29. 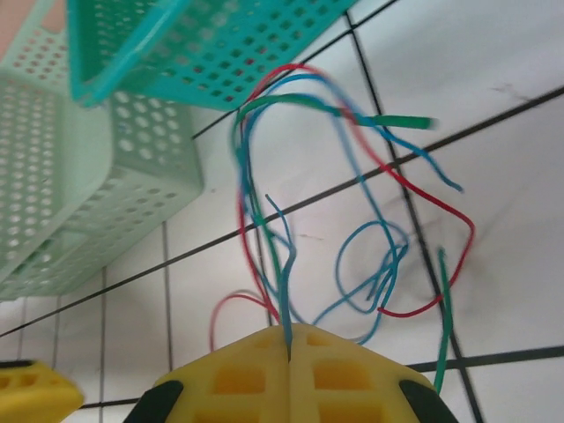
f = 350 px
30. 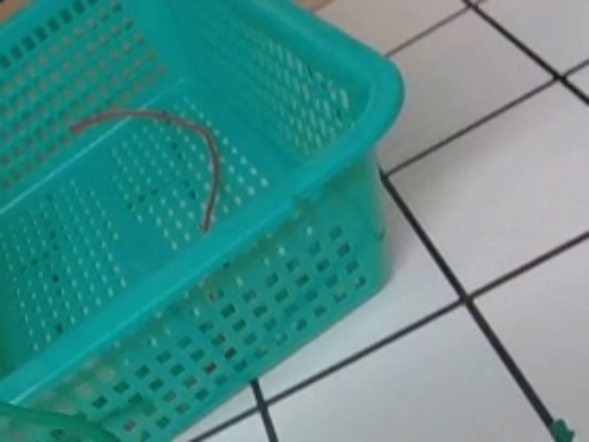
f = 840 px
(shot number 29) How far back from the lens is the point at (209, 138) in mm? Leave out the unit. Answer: 287
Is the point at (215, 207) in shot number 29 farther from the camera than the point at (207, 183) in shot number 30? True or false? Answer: False.
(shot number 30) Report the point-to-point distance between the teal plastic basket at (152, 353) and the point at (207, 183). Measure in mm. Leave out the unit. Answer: 198
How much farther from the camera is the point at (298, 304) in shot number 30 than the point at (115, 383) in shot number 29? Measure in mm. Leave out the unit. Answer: 62
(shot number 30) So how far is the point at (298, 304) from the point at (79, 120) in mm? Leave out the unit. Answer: 299
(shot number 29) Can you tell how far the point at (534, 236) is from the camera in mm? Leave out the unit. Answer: 143
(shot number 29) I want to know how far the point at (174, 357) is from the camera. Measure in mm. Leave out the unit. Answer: 258
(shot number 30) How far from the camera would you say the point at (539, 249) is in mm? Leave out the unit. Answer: 371
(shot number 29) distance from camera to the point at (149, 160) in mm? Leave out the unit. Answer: 236
